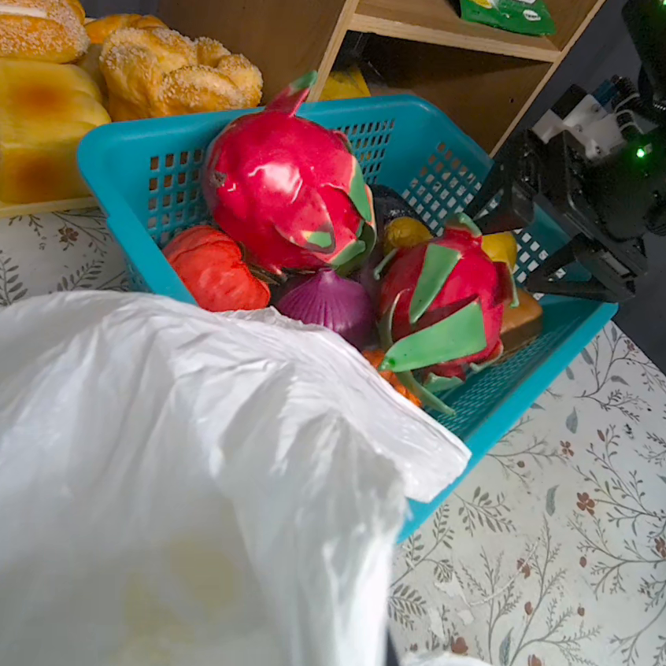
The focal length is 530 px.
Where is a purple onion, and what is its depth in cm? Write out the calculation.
Location: (327, 300)
Endpoints: (294, 286), (374, 320)
Size in the image = √((374 − 294)² + (320 − 286)²) = 87 px
Real size ≈ 6.1 cm
Distance from the camera = focal length × real size / size in the image = 530 × 6.1 / 87 = 37.2 cm
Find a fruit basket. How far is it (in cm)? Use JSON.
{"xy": [138, 159], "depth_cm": 31.5}
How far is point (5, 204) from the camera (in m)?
0.363
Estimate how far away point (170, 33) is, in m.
0.433
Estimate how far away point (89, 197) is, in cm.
38.5
